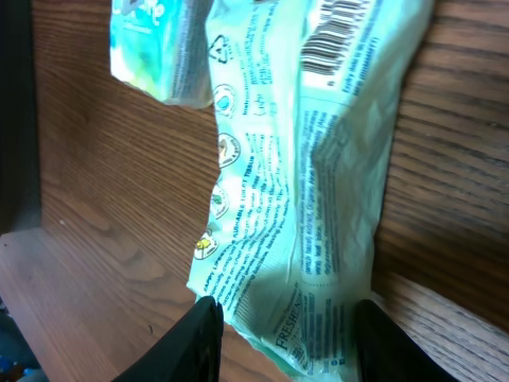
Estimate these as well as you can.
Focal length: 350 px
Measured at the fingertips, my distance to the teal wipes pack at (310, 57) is 6.8cm.
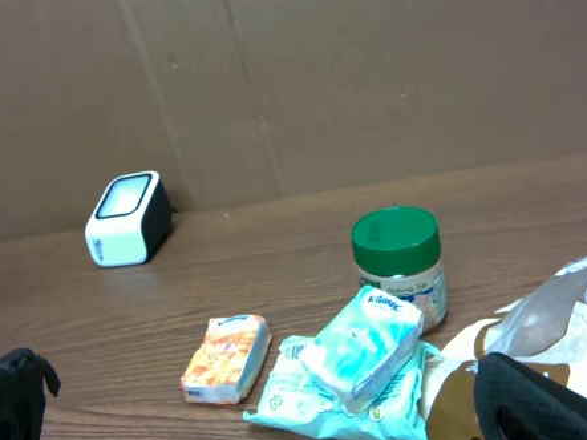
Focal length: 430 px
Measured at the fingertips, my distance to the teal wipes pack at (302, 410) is 20.9cm.
